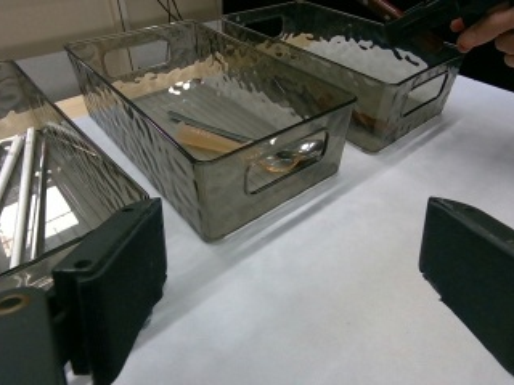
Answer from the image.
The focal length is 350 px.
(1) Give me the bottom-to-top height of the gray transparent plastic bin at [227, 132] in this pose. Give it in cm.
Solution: 7.6 centimeters
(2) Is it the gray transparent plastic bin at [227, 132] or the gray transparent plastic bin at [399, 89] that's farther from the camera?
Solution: the gray transparent plastic bin at [227, 132]
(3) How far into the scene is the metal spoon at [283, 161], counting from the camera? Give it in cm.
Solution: 32.6 centimeters
